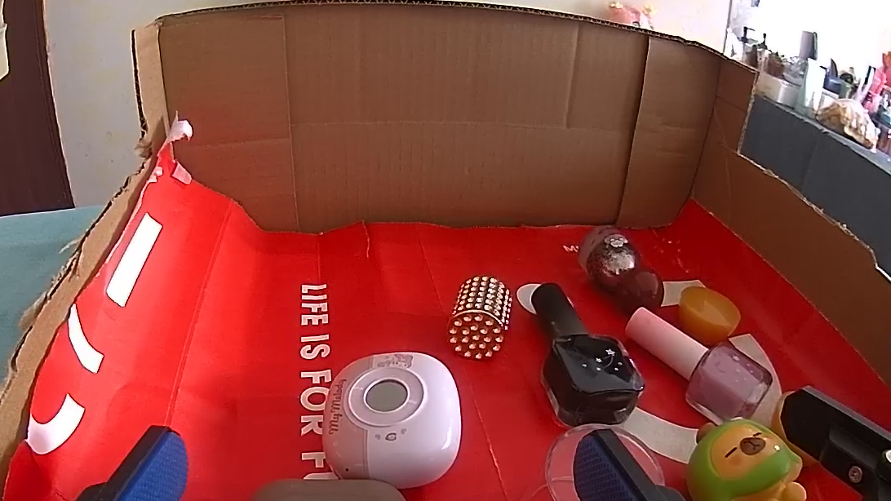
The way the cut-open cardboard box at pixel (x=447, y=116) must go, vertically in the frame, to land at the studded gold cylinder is down.
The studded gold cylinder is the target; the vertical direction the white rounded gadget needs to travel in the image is up.
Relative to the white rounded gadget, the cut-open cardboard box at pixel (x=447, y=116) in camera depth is farther.
